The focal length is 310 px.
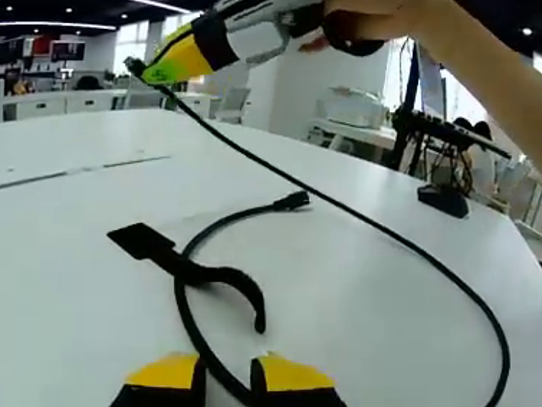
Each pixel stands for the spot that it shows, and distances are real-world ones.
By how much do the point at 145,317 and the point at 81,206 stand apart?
5.93 inches

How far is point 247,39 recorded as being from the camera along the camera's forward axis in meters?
0.16

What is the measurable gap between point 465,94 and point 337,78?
6.307ft

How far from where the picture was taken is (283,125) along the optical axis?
4.78 meters

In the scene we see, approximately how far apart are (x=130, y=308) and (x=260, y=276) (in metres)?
0.09

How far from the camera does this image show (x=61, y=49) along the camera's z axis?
370.7 centimetres

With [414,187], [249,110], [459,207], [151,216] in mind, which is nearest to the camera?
[151,216]

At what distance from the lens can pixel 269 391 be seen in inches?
3.22

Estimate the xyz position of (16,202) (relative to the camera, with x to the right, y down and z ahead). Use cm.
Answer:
(-23.5, -0.3, 21.1)

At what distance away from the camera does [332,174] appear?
50.1 cm

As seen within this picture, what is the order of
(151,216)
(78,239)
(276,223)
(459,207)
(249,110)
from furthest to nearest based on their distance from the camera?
(249,110), (459,207), (276,223), (151,216), (78,239)

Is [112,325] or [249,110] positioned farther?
[249,110]

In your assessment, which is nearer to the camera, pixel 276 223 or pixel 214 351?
pixel 214 351

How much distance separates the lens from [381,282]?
0.713ft

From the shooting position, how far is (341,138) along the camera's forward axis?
2.13m

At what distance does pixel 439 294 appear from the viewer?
21.4 centimetres

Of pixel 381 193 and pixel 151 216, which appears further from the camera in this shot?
pixel 381 193

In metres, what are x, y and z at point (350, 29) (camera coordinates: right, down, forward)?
(0.064, -0.129, 0.197)

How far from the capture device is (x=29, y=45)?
3.69 m

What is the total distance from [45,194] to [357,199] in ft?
1.22

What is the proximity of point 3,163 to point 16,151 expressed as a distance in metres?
0.07

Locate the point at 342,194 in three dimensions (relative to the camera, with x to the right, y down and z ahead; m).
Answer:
(0.098, -0.012, 0.407)

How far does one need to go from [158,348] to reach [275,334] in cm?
6.0
